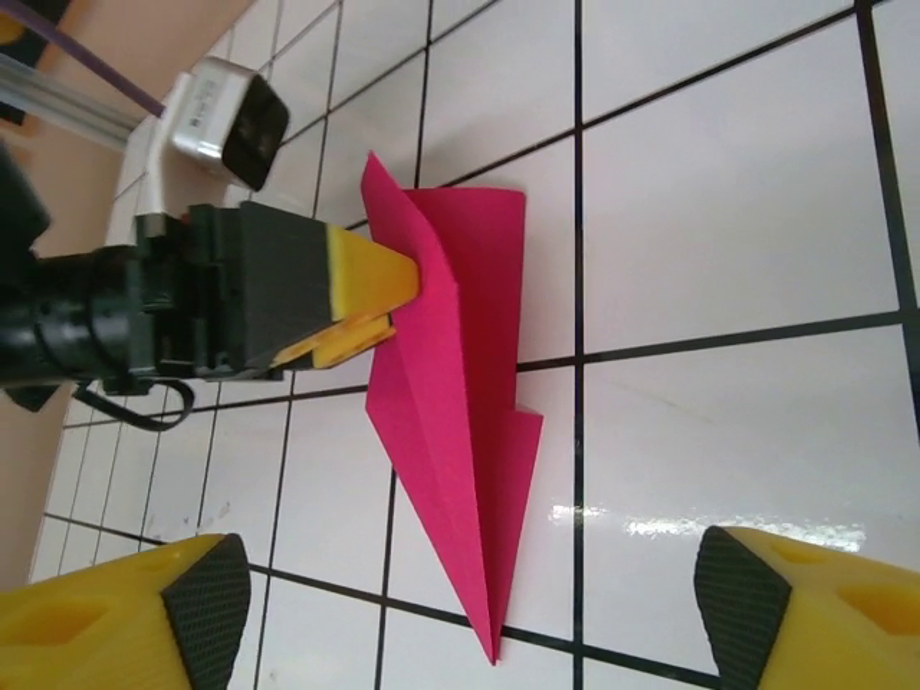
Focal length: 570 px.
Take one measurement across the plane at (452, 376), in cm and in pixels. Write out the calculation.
Real size ≈ 17.5 cm
Edges: (449, 188), (457, 597)
Apparent size = sqrt((457 - 449)^2 + (597 - 188)^2) = 409 px
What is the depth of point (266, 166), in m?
0.262
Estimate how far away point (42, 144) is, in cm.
74.5
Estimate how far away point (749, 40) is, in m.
0.196
